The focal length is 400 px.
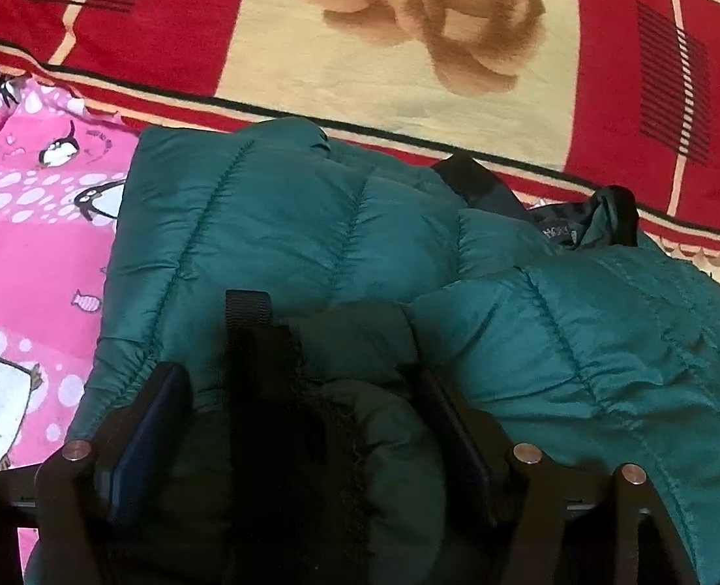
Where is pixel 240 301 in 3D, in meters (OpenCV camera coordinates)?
(-0.035, 0.003, 0.115)

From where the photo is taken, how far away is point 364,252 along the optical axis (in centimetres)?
14.2

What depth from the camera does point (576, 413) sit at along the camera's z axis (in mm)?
112

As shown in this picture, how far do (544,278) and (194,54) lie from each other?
27.5 centimetres

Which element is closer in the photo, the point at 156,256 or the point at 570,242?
the point at 156,256

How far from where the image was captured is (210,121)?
0.842ft

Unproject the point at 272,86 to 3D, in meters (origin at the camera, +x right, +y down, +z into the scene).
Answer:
(-0.060, -0.149, 0.258)

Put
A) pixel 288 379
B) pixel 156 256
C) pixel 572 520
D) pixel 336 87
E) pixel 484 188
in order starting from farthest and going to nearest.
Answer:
pixel 336 87
pixel 484 188
pixel 156 256
pixel 288 379
pixel 572 520

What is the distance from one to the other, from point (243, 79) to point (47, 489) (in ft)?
0.925

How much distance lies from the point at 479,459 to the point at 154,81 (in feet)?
1.007

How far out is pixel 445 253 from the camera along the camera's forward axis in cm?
15.5

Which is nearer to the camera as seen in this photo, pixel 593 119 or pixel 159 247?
pixel 159 247

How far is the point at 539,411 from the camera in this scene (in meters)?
0.114

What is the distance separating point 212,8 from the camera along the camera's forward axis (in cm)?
23.3

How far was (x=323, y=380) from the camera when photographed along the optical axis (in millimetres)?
108

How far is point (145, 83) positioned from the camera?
23.8cm

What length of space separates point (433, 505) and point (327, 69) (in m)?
0.275

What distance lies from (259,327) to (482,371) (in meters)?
0.070

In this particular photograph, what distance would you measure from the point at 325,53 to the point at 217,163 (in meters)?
0.167

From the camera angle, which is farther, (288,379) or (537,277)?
(537,277)

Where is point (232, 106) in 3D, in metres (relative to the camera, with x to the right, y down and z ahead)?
(-0.089, -0.135, 0.258)

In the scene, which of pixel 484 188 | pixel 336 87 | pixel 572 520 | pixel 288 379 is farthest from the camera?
pixel 336 87

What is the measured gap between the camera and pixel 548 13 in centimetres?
24.2
